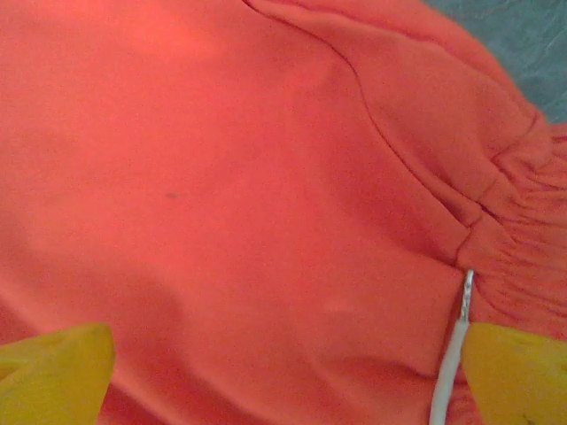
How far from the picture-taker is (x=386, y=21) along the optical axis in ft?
0.451

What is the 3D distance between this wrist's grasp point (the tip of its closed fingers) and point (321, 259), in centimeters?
6.1

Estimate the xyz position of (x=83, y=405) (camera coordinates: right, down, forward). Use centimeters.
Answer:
(-4.8, 4.6, 8.1)

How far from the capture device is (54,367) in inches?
2.79

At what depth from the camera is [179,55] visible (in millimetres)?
163

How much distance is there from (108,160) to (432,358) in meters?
0.179

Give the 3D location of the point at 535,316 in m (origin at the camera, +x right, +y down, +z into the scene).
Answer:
(0.094, 0.040, 0.129)

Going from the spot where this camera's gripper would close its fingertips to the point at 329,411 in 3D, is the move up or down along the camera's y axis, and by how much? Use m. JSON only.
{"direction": "down", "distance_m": 0.055}

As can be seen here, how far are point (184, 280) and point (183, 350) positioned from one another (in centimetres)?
3.6

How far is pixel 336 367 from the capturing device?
0.152 m

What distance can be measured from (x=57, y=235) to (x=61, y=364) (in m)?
0.144

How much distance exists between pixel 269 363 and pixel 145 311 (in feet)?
0.229

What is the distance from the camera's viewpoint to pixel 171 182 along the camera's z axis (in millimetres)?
169

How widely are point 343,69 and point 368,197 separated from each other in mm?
54

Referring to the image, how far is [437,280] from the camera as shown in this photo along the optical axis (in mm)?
138

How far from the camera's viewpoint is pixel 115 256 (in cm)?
18.1

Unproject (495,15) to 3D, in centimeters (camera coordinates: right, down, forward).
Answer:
(7.7, -7.2, 12.7)

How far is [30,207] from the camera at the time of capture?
19.5cm

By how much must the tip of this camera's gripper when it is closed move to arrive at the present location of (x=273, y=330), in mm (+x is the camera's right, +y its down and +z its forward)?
(-7, 21, 66)

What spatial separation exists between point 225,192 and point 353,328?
0.273ft

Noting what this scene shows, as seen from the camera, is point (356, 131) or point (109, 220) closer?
point (356, 131)

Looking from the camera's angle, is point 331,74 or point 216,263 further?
point 216,263

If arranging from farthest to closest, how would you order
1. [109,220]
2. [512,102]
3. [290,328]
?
[109,220] > [290,328] > [512,102]

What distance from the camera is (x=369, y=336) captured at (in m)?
0.147

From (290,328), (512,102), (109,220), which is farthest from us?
(109,220)

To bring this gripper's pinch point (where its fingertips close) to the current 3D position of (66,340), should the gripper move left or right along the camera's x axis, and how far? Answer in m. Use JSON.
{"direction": "left", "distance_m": 0.051}
